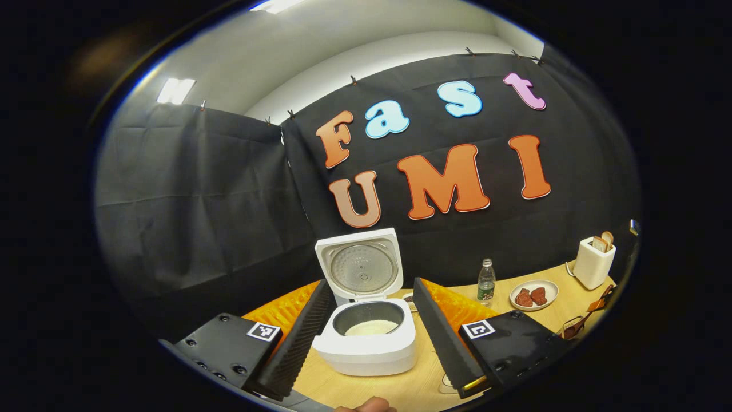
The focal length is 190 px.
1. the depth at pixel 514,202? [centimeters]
56.5
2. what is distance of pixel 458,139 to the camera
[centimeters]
65.0
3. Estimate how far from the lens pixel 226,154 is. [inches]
30.2
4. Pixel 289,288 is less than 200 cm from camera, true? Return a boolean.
true
